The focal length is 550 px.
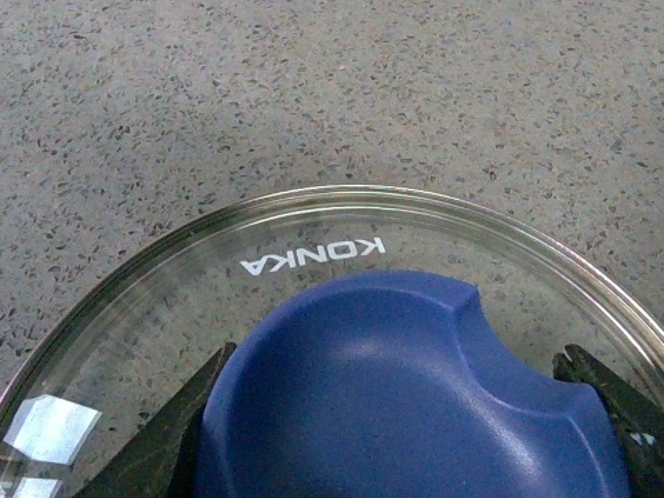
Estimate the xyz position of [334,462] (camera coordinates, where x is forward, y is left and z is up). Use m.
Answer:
(0.083, 0.000, -0.032)

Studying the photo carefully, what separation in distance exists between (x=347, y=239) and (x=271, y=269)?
0.92 inches

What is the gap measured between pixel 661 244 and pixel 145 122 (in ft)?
0.557

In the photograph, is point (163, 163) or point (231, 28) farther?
point (231, 28)

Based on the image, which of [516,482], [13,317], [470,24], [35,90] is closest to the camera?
[516,482]

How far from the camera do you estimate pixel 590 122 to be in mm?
190

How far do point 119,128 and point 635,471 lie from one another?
0.575 ft

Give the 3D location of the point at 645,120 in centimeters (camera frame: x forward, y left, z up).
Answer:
(19.1, -11.1, 4.5)

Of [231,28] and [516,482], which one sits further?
[231,28]

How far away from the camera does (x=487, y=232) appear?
0.508ft

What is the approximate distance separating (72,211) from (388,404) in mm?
125

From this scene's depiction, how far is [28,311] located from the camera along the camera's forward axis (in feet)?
0.489

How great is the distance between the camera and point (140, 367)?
141mm

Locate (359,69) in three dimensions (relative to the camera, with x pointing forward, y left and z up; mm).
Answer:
(204, -10, 67)

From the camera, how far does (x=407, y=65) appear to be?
0.206 metres

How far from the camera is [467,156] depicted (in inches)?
7.09

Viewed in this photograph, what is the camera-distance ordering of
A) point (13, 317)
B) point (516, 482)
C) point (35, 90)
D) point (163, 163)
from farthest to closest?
point (35, 90), point (163, 163), point (13, 317), point (516, 482)

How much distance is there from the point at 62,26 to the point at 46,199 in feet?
0.296

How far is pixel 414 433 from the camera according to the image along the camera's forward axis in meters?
0.084

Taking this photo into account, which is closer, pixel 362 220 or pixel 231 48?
pixel 362 220

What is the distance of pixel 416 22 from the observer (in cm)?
22.1

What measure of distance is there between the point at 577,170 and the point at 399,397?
0.408 ft

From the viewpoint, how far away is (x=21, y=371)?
13.1cm
